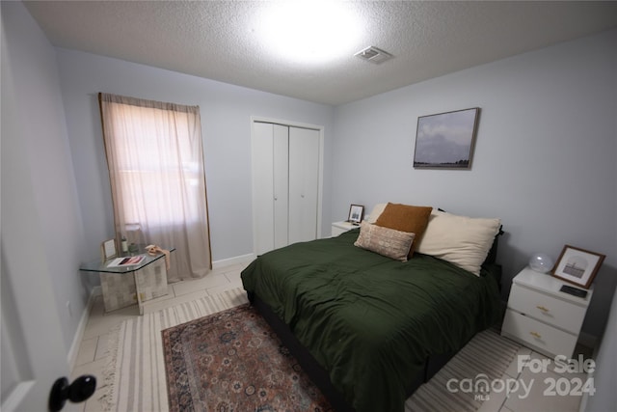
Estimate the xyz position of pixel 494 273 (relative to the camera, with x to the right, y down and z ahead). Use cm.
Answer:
(161, 58, 201)

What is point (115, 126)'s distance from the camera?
2.23 metres

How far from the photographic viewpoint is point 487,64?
2.19 metres

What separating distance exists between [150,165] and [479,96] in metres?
3.38

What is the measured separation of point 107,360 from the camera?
1658mm

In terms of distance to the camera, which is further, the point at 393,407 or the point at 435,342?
the point at 435,342

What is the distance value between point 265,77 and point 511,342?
135 inches

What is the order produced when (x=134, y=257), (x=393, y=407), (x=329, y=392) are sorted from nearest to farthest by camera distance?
(x=393, y=407)
(x=329, y=392)
(x=134, y=257)

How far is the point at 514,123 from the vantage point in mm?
2074

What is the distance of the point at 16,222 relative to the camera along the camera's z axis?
0.49 metres

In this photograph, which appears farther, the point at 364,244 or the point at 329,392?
the point at 364,244

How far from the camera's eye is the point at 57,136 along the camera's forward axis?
187 cm

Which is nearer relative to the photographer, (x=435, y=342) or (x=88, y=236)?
(x=435, y=342)

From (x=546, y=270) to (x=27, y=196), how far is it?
118 inches

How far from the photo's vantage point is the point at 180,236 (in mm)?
2736

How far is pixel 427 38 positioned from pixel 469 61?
68 centimetres

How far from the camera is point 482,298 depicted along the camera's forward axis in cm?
179

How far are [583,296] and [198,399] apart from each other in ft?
8.64

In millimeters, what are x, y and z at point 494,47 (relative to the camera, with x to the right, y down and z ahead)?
(1518, -1293, 1901)

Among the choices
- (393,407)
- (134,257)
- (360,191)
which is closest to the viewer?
(393,407)

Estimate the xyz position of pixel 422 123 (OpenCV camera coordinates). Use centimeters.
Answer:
(132, -95, 269)

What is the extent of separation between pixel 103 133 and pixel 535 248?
13.3 feet

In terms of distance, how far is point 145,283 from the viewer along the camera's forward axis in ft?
7.47
